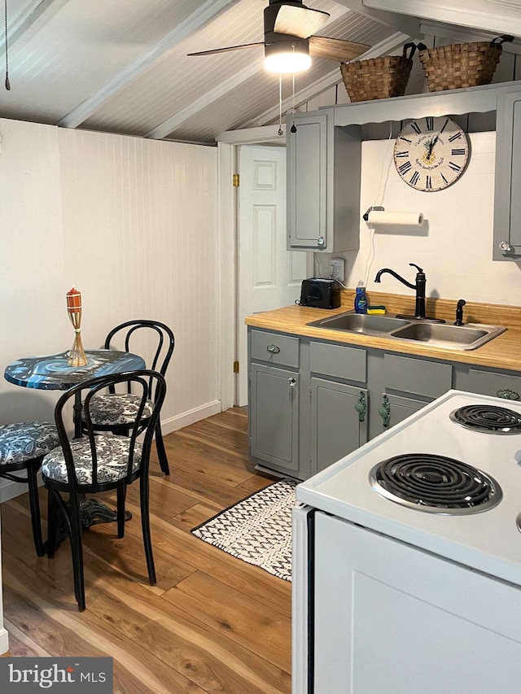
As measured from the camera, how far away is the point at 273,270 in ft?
16.3

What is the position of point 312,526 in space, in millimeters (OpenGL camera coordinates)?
(111, -386, -1402)

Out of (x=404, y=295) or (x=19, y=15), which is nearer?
(x=19, y=15)

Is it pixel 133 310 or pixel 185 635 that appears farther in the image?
pixel 133 310

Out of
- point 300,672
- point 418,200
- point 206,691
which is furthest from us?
point 418,200

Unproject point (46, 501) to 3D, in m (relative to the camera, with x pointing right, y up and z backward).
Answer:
(-1.18, -0.85, -3.60)

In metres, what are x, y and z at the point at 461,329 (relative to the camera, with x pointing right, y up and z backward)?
(1.07, 0.09, -3.48)

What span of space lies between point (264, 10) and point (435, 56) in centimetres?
100

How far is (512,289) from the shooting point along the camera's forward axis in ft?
11.3

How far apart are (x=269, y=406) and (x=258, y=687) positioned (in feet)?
5.70

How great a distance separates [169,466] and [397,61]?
8.60 ft

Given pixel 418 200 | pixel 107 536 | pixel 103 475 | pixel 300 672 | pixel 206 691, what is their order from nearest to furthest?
pixel 300 672, pixel 206 691, pixel 103 475, pixel 107 536, pixel 418 200

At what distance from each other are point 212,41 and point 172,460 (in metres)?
2.40

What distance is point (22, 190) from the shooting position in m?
3.41

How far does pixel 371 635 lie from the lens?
1.32 m

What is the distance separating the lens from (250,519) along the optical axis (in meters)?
3.32

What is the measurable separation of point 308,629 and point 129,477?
56.8 inches

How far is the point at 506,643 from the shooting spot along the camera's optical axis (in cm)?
114

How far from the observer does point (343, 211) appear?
3787mm

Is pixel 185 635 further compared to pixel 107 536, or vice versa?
pixel 107 536

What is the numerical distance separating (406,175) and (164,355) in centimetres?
197

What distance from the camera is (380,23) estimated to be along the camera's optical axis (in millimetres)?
3416

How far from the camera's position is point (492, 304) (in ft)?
11.6
